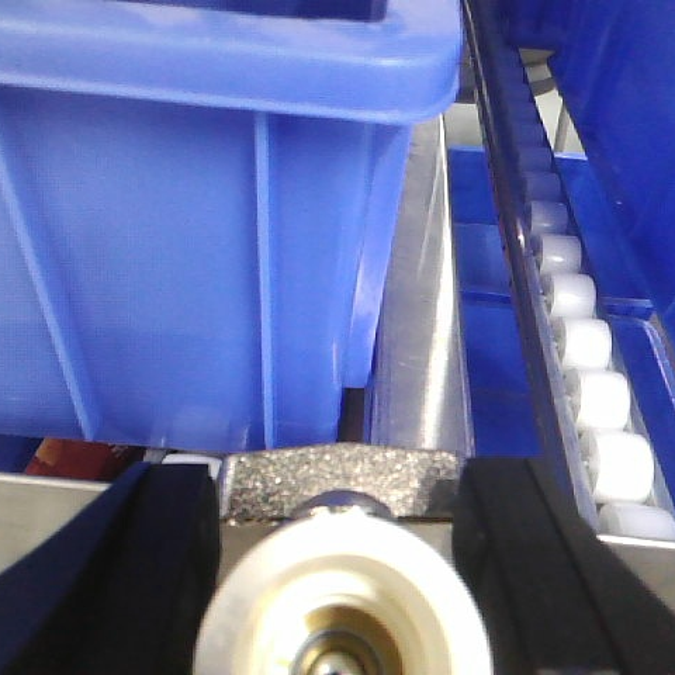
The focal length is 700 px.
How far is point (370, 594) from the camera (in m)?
0.09
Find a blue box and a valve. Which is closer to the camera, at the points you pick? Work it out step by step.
Blue box: pixel (161, 239), depth ≈ 20.5 cm
Valve: pixel (339, 598), depth ≈ 9.3 cm
Comparison: 9.3 < 20.5
Answer: valve
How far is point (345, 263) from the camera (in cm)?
21.2
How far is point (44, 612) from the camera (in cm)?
7.0
